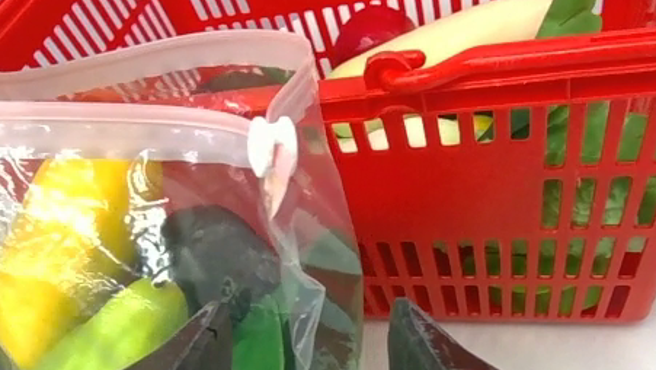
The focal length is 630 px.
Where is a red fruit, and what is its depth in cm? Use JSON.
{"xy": [370, 31], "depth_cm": 51.1}
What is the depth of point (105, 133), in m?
0.180
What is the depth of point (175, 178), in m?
0.185
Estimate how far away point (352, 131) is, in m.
0.296
